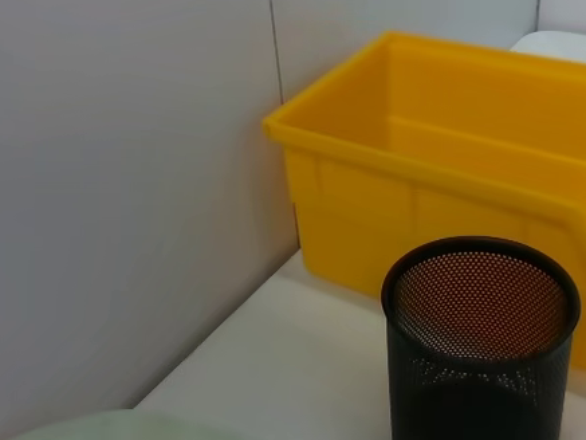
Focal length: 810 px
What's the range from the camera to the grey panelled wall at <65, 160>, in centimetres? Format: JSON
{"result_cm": 37.4}

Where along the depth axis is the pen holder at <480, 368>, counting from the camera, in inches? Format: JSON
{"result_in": 12.7}

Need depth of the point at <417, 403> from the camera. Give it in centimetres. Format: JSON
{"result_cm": 35.2}

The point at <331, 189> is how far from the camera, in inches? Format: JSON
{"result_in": 18.2}

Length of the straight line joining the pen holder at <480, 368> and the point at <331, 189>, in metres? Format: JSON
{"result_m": 0.168}

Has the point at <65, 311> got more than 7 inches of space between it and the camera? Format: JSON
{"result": true}

